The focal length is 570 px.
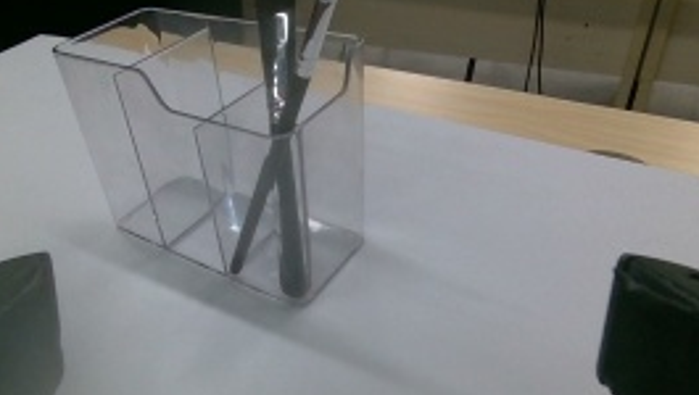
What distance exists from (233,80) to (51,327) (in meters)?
0.21

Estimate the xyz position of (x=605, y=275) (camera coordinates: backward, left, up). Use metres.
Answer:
(-0.258, -0.108, -0.034)

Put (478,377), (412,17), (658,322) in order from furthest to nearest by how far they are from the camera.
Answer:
(412,17) → (478,377) → (658,322)

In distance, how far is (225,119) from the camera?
23.0 cm

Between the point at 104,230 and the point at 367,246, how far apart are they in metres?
0.14

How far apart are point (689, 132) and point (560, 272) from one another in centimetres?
19.9

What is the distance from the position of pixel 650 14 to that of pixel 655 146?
3.442 ft

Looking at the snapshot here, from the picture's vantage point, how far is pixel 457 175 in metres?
0.33

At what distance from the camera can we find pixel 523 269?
0.859 feet

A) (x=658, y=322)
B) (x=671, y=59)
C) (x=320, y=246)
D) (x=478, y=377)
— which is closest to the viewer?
(x=658, y=322)

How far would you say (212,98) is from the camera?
0.929ft

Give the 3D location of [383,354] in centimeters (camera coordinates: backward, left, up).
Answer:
(-22.4, -1.3, -6.2)

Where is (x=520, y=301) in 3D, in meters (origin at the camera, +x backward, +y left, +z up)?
(-0.246, -0.070, -0.044)

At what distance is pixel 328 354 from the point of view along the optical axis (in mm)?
225

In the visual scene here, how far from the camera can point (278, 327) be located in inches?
9.31

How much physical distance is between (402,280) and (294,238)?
6.0cm

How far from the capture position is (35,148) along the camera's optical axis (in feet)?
1.22

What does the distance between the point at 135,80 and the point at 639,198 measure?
24.4 cm

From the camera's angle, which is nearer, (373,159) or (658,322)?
(658,322)

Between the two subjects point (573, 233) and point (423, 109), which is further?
point (423, 109)

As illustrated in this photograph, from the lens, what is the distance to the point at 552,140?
1.295 feet

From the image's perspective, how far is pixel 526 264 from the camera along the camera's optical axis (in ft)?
0.87

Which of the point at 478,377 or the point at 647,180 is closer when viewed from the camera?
the point at 478,377
